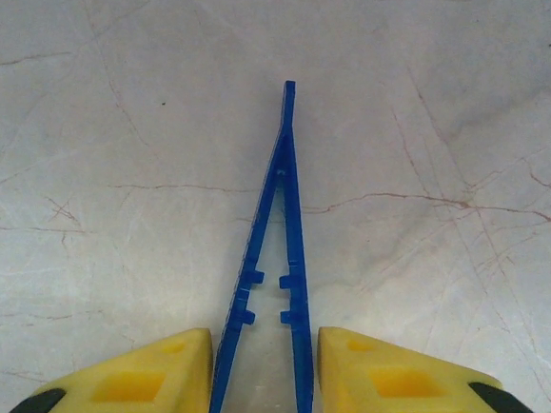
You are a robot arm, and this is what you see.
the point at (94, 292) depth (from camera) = 9 cm
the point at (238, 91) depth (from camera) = 9 cm
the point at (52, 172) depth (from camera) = 9 cm
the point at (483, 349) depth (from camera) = 10 cm
